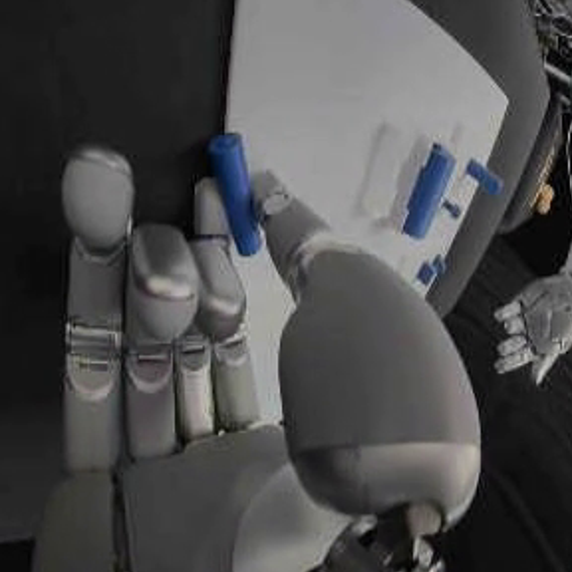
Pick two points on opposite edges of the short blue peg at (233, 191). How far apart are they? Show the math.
Actual size ≈ 5.8 cm
Edge pixels: (221, 133), (247, 256)
Size in the image = √((247 − 221)² + (256 − 133)²) = 126 px
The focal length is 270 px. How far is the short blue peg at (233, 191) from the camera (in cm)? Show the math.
Depth = focal length × actual size ÷ size in the image = 270 × 5.8 ÷ 126 = 12.4 cm
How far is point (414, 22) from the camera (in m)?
0.120
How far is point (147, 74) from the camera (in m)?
0.088
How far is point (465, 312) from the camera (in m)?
1.268
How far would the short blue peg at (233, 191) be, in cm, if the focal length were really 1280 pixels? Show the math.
Depth = focal length × actual size ÷ size in the image = 1280 × 5.8 ÷ 126 = 58.9 cm
